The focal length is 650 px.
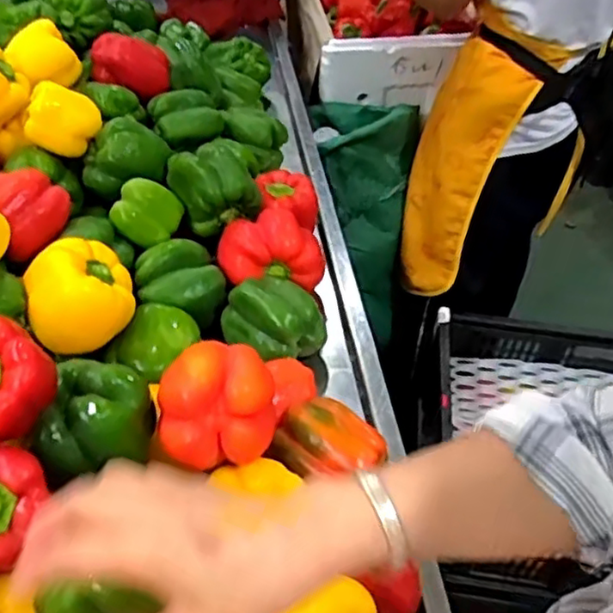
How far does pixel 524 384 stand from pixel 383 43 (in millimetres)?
649

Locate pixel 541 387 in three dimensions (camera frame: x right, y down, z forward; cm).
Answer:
(40.0, 13.8, 113.8)

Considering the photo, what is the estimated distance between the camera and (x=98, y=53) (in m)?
0.821

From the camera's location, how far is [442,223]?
42.98 inches

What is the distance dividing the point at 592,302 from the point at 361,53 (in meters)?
1.286

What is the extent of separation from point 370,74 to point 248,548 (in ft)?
3.531

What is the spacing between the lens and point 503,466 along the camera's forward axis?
0.346m

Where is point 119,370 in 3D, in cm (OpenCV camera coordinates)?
(-14.6, 5.0, 50.2)

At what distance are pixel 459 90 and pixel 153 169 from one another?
0.520 metres

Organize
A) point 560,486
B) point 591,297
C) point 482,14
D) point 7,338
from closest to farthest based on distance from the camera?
point 560,486 < point 7,338 < point 482,14 < point 591,297

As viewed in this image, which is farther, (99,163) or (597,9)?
(597,9)

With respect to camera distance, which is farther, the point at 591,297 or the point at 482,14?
the point at 591,297

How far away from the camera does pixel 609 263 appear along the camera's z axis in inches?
81.16

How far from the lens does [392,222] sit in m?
1.138

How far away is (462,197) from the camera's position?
3.457 feet

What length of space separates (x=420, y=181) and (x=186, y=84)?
1.391 feet

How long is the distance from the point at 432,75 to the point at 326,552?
3.609ft

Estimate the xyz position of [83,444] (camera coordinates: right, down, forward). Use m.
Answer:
(-0.164, 0.102, 0.472)

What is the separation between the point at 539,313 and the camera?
2151mm

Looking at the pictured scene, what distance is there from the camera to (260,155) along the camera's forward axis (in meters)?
0.861

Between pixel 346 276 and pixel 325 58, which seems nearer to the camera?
pixel 346 276

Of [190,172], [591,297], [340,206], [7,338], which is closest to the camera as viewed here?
[7,338]

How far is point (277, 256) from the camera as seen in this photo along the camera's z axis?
695 mm
